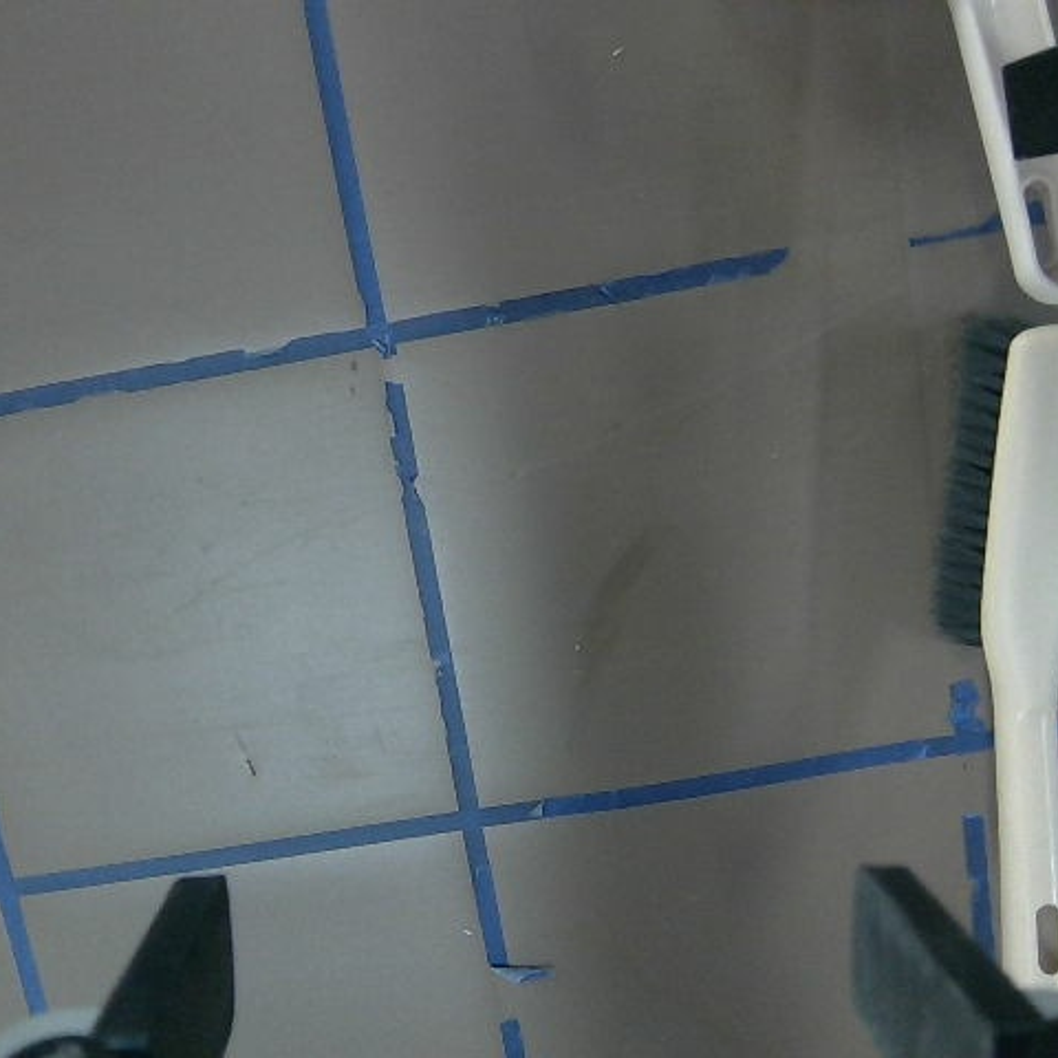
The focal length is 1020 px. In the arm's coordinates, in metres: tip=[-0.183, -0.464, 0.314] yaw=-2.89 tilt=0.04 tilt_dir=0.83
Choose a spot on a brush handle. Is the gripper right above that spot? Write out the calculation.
Brush handle: at (1054, 373)
Where the gripper would land: (509, 562)
Error right in the image: about 0.214 m
Error up in the image: about 0.083 m
Image right, in the arm's axes = (cos(yaw), sin(yaw)) = (cos(-2.89), sin(-2.89)) = (-0.969, -0.249)
Image up, in the arm's axes = (-sin(yaw), cos(yaw)) = (0.249, -0.969)
Move = error right * image right + error up * image up = 0.214 * (-0.969, -0.249) + 0.083 * (0.249, -0.969) = (-0.187, -0.134) m
Target = tip + move = (-0.183, -0.464) + (-0.187, -0.134) = (-0.370, -0.598) m
Length of the move = sqrt((-0.187)^2 + (-0.134)^2) = 0.230 m
Lined up (within 0.02 m)? 0.230 >= 0.02, so no
